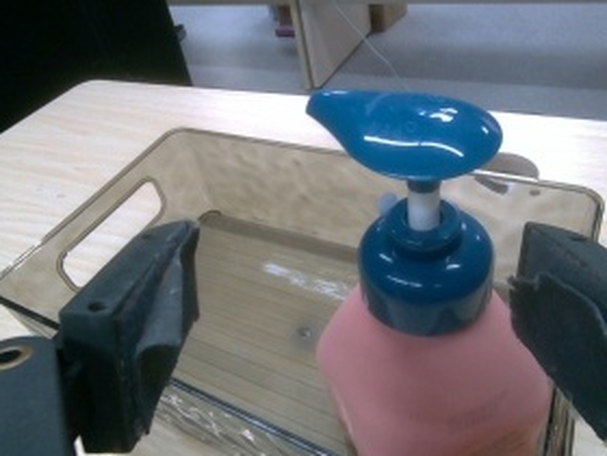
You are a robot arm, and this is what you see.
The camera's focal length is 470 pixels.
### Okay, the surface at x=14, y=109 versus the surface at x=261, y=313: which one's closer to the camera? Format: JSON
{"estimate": "surface at x=261, y=313"}

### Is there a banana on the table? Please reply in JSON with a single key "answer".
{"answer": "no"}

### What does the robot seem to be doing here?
Handling a pump bottle at a bin

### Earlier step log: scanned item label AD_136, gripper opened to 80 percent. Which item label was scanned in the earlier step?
The item label scanned earlier was AD_136.

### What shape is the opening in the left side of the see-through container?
It is a long slot with rounded ends.

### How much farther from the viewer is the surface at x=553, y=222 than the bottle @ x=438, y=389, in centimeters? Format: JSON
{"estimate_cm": 9.9}

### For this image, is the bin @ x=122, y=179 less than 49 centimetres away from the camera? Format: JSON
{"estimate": true}

